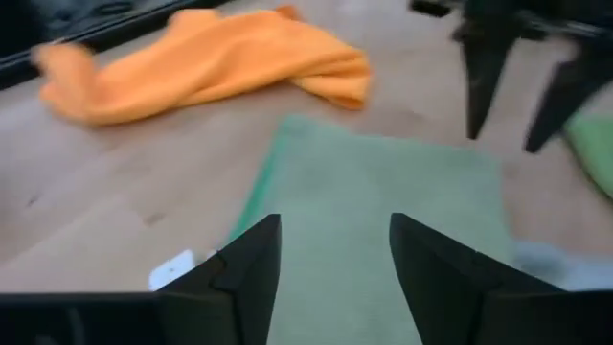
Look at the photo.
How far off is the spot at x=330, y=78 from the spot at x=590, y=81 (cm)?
21.0

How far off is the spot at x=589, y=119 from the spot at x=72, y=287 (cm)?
46.0

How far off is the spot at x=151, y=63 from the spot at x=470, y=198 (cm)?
32.8

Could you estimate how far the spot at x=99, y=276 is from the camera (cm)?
20.6

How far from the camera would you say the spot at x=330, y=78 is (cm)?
32.9

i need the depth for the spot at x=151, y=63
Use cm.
31.4

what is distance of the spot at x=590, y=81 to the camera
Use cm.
18.5

